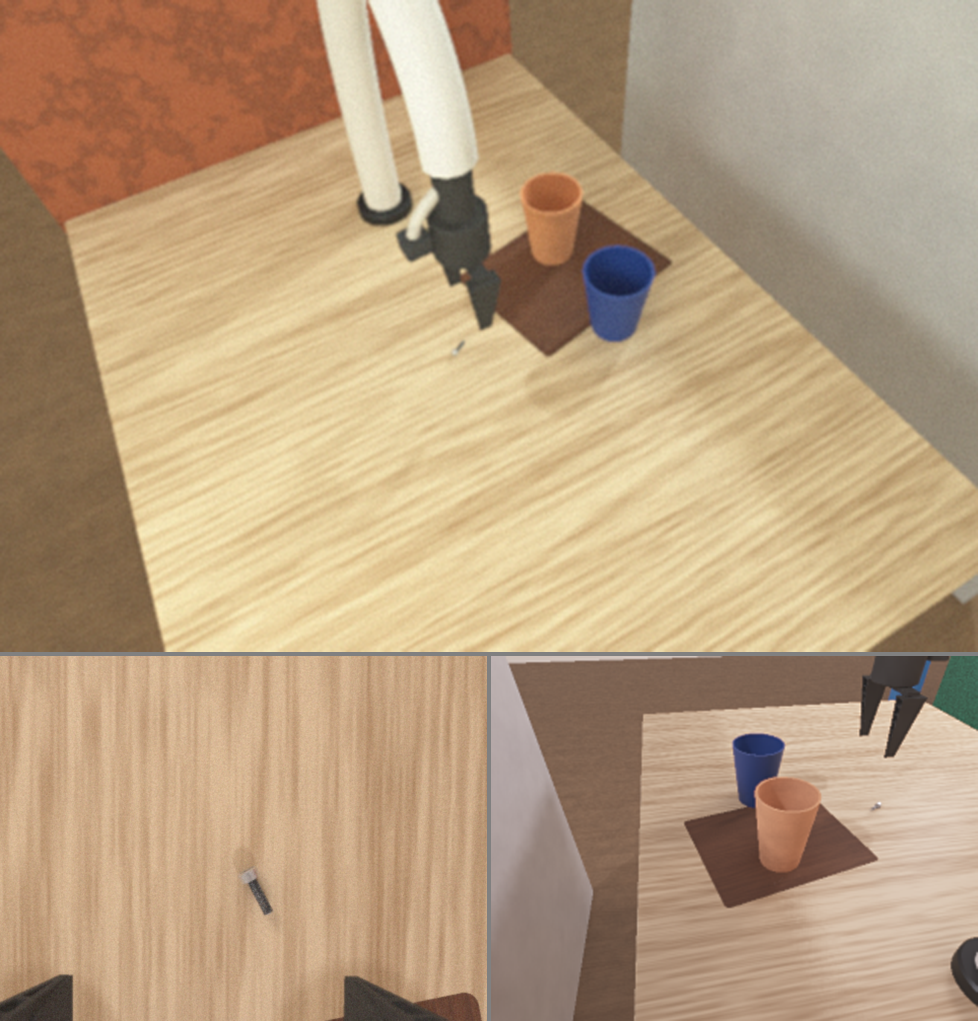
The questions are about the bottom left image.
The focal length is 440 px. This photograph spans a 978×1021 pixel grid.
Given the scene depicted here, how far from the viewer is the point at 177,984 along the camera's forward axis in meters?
0.24

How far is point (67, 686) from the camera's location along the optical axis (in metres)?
0.23

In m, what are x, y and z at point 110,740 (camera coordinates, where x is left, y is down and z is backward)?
(0.071, -0.053, -0.231)

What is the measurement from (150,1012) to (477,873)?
7.67 inches

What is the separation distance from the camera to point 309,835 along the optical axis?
0.24 metres

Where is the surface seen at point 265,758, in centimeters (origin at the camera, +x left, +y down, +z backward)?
(-1.2, -4.3, -23.8)

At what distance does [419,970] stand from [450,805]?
9.3 centimetres

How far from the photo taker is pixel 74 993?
23.3cm

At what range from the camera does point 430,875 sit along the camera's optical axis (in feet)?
0.81

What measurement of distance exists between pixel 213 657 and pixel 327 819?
0.11m

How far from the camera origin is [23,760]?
0.746 feet

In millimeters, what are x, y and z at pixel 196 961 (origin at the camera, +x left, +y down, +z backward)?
(26, 67, -237)

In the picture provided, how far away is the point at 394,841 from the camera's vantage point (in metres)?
0.24

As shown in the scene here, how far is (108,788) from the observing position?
0.23 m

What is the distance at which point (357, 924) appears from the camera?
0.24 metres
